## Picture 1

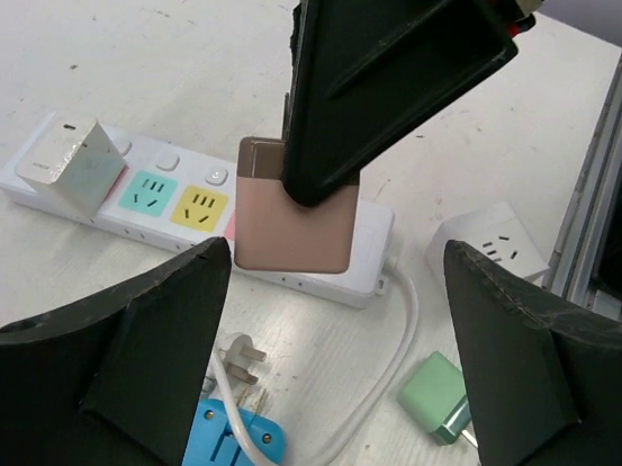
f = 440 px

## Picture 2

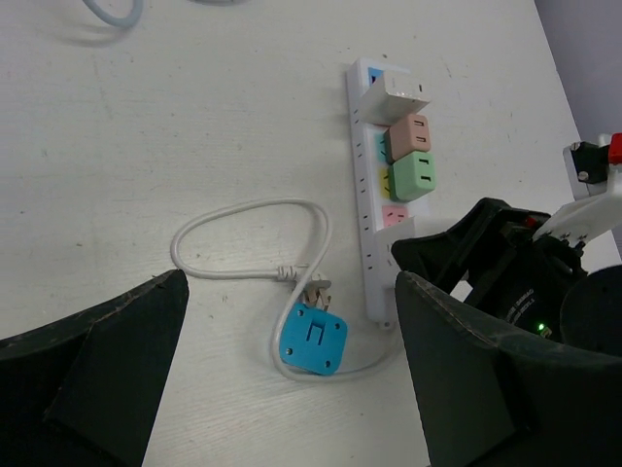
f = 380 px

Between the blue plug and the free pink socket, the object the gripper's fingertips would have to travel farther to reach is the free pink socket.
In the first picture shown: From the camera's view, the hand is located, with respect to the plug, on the right.
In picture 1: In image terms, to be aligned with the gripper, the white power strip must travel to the right.
